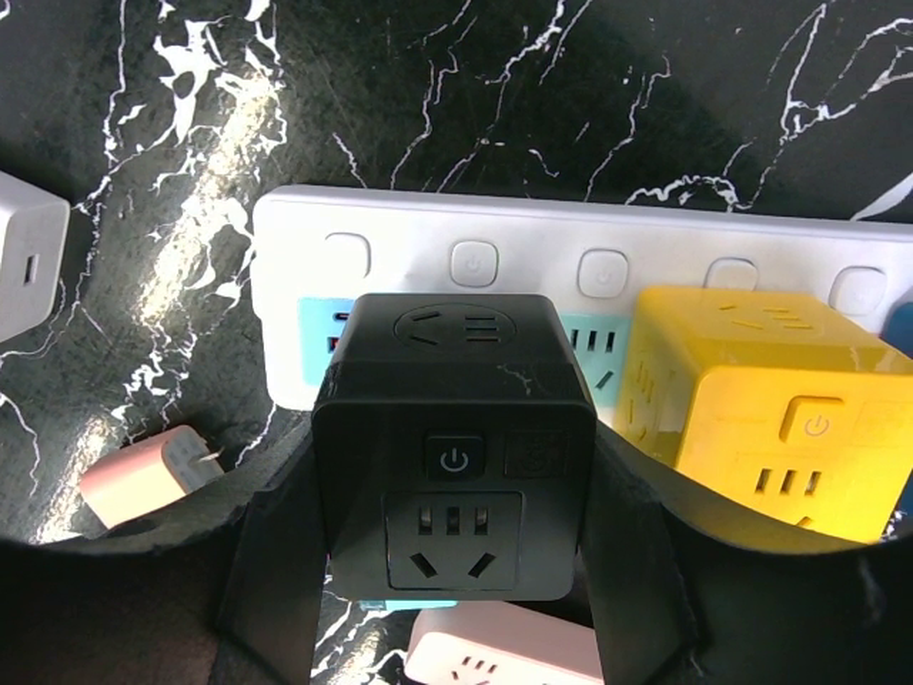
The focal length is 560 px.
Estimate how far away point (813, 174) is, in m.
0.196
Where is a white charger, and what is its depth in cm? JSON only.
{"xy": [33, 214], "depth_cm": 19.0}
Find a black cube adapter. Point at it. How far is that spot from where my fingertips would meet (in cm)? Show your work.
Where the fingertips would meet: pixel (455, 421), depth ≈ 14.9 cm
Black cube adapter: pixel (454, 417), depth ≈ 11.2 cm
Forward = object depth − fingertip depth = 11.2 − 14.9 = -3.7 cm
Right of the fingertips ≈ 0.0 cm
Down from the fingertips ≈ -0.6 cm
Distance = √(forward² + right² + down²) = √((-3.7)² + 0.0² + (-0.6)²) = 3.7 cm
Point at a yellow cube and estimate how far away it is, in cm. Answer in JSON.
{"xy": [759, 393], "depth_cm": 13.5}
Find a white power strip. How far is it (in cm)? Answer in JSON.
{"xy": [347, 243], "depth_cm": 18.1}
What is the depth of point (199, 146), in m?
0.199
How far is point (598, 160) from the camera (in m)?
0.196
